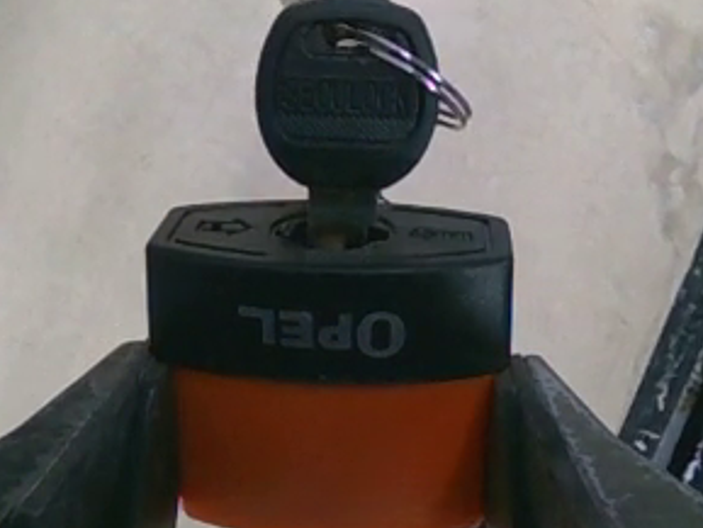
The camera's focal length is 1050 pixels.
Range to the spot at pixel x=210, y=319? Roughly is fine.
13 centimetres
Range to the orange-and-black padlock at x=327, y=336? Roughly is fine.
13 centimetres
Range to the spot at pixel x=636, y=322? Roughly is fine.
35 centimetres
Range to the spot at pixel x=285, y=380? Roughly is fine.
13 centimetres
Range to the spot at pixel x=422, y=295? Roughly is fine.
12 centimetres
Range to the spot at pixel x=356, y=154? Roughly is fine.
13 centimetres
